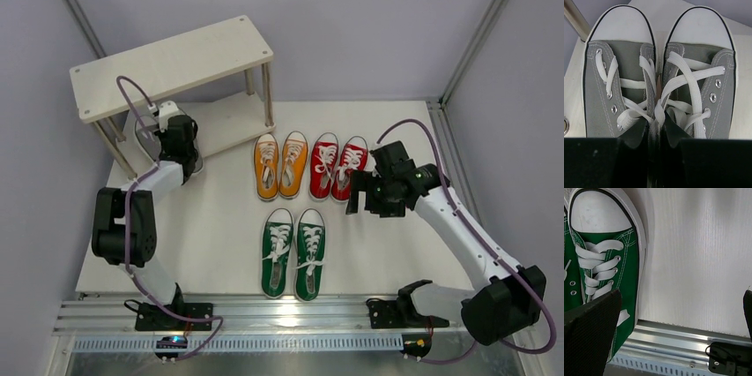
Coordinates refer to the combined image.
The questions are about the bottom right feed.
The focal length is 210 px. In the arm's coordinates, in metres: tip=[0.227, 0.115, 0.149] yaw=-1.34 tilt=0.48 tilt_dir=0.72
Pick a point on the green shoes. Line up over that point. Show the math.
Green shoes: at (595, 258)
Where the gripper would land: (707, 237)
Offset right in the image: about -0.124 m
Offset up in the image: about -0.016 m
Image right, in the arm's axes = (cos(yaw), sin(yaw)) = (cos(-1.34), sin(-1.34)) = (0.229, -0.973)
Image up, in the arm's axes = (-sin(yaw), cos(yaw)) = (0.973, 0.229)
Move = offset right * image right + offset up * image up = -0.124 * (0.229, -0.973) + (-0.016) * (0.973, 0.229) = (-0.044, 0.117) m
Goal = tip + move = (0.227, 0.115) + (-0.044, 0.117) = (0.183, 0.232) m
Length of the move = sqrt((-0.044)^2 + 0.117^2) = 0.125 m
Lined up to begin with (within 0.02 m)? 0.125 >= 0.02, so no
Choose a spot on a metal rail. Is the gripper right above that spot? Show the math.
Metal rail: at (674, 336)
Where the gripper would land: (707, 237)
Offset right in the image: about -0.050 m
Offset up in the image: about -0.191 m
Image right, in the arm's axes = (cos(yaw), sin(yaw)) = (cos(-1.34), sin(-1.34)) = (0.229, -0.973)
Image up, in the arm's axes = (-sin(yaw), cos(yaw)) = (0.973, 0.229)
Move = offset right * image right + offset up * image up = -0.050 * (0.229, -0.973) + (-0.191) * (0.973, 0.229) = (-0.197, 0.005) m
Goal = tip + move = (0.227, 0.115) + (-0.197, 0.005) = (0.030, 0.120) m
Length of the move = sqrt((-0.197)^2 + 0.005^2) = 0.197 m
Lined up (within 0.02 m)? 0.197 >= 0.02, so no
